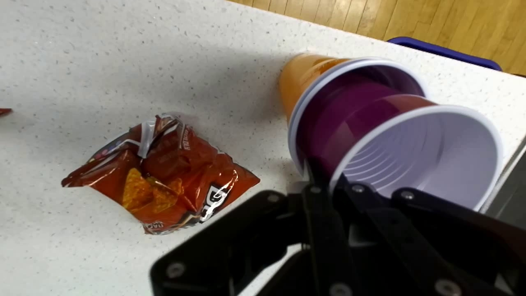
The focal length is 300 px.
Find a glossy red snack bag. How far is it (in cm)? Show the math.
Pixel: (164, 176)
Edge pixels: (124, 133), (192, 225)
Size in pixels = sqrt((192 - 124)**2 + (225 - 133)**2) = 114 px
Actual size ~ 9.6 cm
Distance = focal length * actual size / size in pixels = 300 * 9.6 / 114 = 25.3 cm
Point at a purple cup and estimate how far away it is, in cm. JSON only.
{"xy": [411, 152], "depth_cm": 19.2}
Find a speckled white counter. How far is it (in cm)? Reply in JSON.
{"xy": [102, 53], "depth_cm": 25.9}
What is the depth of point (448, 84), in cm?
32.4
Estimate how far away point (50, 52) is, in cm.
25.2
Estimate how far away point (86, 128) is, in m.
0.28
